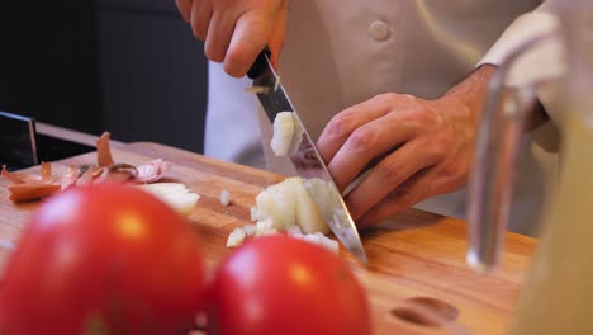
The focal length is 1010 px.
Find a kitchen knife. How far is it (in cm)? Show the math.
Position in the image: (306, 155)
Opposite edges: (255, 61), (364, 262)
Apparent span = √((364 - 255)² + (262 - 61)²) = 229 px
Actual span ≈ 20.0 cm
Distance = focal length · actual span / apparent span = 1010 · 20.0 / 229 = 88.2 cm
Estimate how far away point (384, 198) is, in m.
0.874
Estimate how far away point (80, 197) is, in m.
0.573
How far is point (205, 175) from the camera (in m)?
1.017
